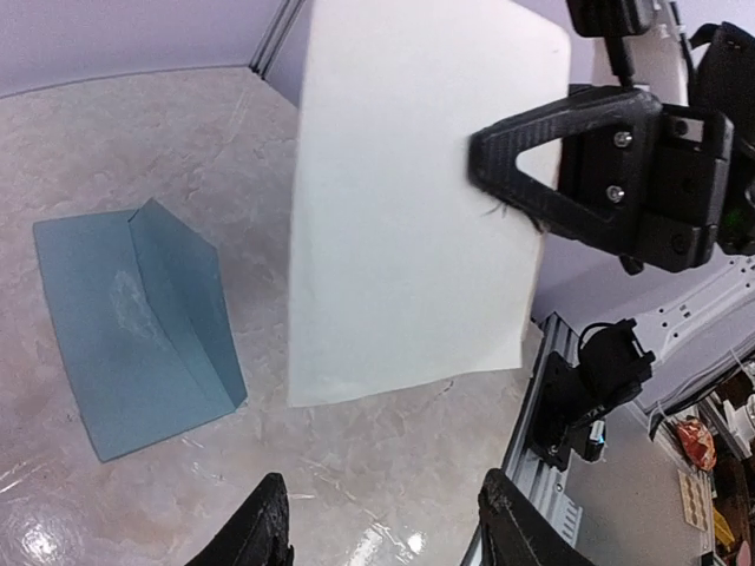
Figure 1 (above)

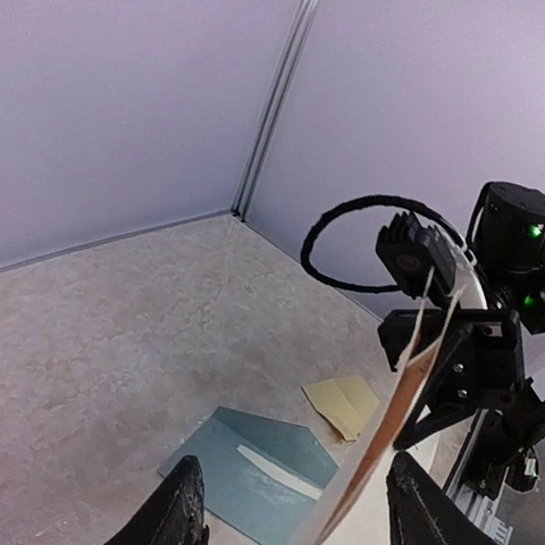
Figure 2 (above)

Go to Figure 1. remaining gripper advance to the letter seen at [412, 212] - 4.5 cm
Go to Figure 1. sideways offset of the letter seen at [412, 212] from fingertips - right 0.8 cm
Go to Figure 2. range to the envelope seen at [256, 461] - 44.6 cm
